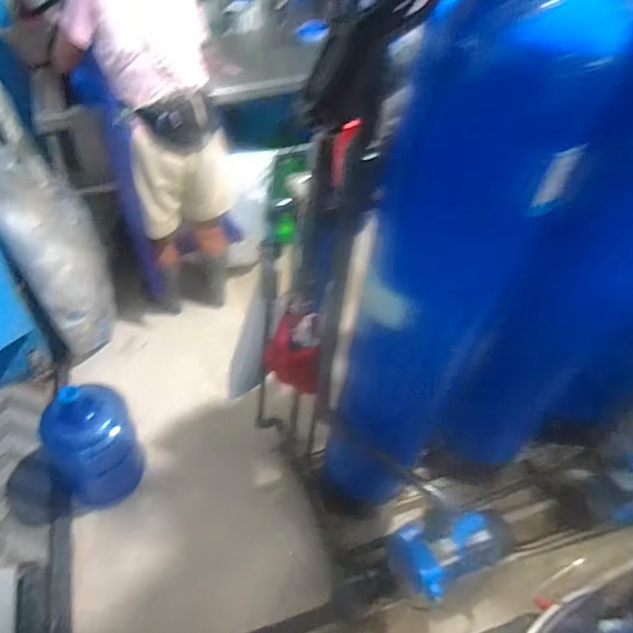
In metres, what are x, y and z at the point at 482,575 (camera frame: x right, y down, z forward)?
(0.448, 0.719, 1.453)

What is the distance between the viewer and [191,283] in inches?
77.45

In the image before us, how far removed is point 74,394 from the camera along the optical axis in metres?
1.30

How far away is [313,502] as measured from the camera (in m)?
1.61

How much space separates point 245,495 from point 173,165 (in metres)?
1.09

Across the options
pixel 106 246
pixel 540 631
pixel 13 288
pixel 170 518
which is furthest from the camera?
pixel 106 246

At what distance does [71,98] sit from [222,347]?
1.06 metres

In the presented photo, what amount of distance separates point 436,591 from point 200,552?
0.76 metres

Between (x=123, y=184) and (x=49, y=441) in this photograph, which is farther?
(x=123, y=184)

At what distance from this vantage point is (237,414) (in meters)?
1.68

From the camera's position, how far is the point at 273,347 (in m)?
1.30

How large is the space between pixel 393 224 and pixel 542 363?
2.918 feet

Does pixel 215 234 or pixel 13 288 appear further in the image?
pixel 215 234

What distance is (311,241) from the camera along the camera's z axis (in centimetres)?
105.1

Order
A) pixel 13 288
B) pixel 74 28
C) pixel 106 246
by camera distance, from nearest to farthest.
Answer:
pixel 74 28, pixel 13 288, pixel 106 246

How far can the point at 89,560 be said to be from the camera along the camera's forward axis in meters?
1.42

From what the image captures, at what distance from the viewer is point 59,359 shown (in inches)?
69.27

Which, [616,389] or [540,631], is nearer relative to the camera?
[540,631]

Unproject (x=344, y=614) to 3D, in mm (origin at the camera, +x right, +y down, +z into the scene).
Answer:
(67, 821, 1393)

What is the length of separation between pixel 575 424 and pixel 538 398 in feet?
0.38

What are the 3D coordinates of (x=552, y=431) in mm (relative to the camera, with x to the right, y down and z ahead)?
(698, 347, 1603)

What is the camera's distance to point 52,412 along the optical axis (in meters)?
1.31

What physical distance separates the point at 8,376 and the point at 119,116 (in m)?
1.02
